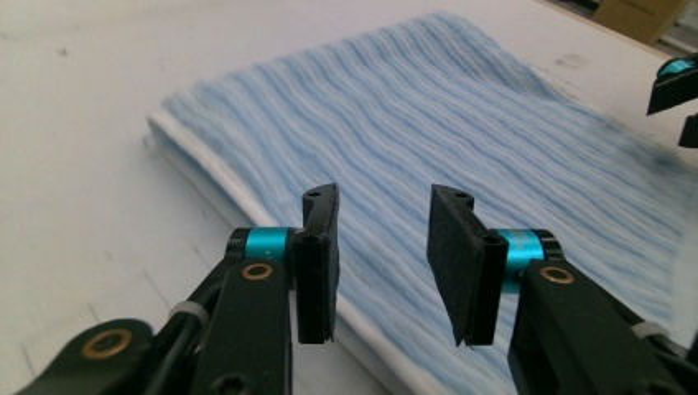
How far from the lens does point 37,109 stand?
184 mm

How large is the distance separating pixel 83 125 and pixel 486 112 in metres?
0.248

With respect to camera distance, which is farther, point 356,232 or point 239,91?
point 239,91

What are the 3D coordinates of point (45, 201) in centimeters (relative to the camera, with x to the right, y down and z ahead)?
(-12.8, 0.2, 14.9)

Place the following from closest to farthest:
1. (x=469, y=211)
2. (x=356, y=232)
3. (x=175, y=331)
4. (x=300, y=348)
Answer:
(x=175, y=331) → (x=469, y=211) → (x=300, y=348) → (x=356, y=232)

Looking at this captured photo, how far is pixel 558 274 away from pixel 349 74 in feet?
0.692

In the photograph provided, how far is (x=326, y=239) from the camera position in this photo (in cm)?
7.4

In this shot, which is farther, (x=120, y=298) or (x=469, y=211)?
(x=120, y=298)

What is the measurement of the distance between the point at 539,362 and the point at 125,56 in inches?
10.64

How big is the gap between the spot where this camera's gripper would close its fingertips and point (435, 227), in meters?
0.020

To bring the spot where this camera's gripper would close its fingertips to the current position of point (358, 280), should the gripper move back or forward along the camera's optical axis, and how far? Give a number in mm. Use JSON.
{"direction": "forward", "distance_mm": 36}

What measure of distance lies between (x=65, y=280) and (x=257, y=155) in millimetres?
96

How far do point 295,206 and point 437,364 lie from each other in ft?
0.295

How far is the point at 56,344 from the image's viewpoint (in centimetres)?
11.6

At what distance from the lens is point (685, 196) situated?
0.786 feet

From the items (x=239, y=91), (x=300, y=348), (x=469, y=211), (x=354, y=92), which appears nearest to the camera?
(x=469, y=211)

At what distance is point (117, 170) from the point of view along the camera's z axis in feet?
0.548

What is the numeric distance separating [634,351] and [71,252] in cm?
17.2

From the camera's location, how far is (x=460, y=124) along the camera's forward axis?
242 mm

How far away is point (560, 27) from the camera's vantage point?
1.406 ft

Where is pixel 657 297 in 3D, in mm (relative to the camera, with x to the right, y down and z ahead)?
(154, 50, 177)

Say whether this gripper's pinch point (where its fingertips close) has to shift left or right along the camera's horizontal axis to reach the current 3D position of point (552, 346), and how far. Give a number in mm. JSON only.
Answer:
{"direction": "right", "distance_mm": 24}

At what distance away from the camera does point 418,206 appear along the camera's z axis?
0.187 metres

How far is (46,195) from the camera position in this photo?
0.152m

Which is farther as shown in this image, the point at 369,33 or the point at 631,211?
the point at 369,33

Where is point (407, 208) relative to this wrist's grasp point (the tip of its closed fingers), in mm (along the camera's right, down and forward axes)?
(20, 4, 73)

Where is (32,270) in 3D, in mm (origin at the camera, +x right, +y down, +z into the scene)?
(-116, 27, 130)
